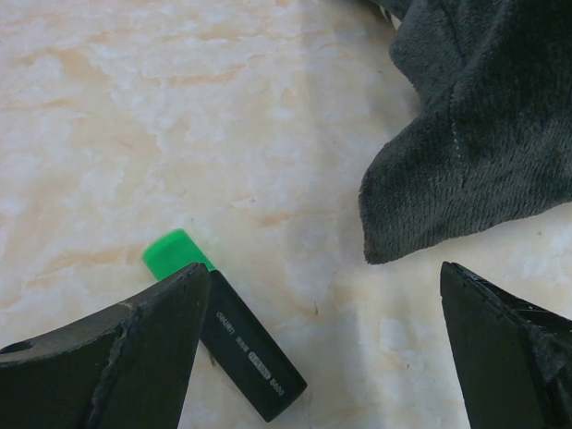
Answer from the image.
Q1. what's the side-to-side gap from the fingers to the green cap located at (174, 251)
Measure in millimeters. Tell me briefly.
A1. 77 millimeters left, roughly.

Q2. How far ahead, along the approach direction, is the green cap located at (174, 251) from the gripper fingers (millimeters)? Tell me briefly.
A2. Something like 39 millimeters.

